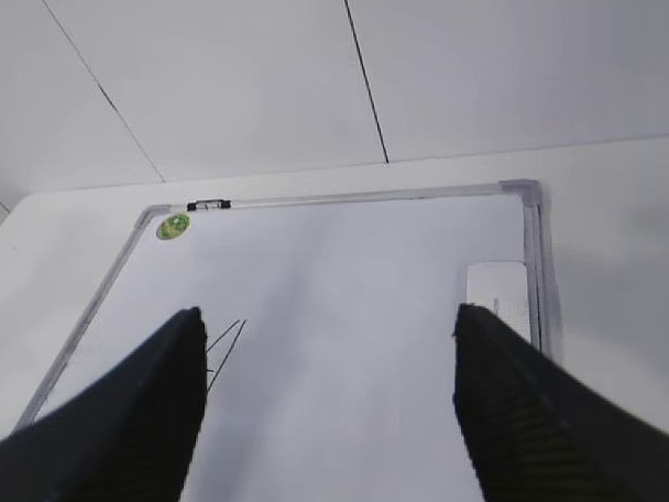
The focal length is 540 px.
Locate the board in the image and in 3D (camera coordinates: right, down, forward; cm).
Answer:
[363,260], at (3.7, 1.2, 69.0)

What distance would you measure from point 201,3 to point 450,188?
1.308 ft

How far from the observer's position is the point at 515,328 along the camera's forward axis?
532 millimetres

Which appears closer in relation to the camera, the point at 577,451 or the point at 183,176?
the point at 577,451

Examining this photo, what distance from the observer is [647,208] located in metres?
0.623

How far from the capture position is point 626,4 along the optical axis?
0.570m

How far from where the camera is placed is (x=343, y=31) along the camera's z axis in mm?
660

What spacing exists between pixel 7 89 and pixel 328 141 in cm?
52.0

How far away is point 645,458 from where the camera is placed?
0.068 metres

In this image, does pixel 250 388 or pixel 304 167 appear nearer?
pixel 250 388

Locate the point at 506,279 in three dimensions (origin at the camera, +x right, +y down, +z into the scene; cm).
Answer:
(18.2, 2.9, 57.4)

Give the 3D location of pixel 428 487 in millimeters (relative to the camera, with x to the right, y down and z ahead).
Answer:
(83, 208, 489)

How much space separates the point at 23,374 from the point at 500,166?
700 millimetres

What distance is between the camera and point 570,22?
59.7 cm

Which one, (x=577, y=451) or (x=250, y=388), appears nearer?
(x=577, y=451)

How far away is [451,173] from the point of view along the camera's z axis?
0.757 m

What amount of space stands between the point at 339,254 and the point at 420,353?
188 millimetres

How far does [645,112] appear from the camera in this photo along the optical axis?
0.666 metres
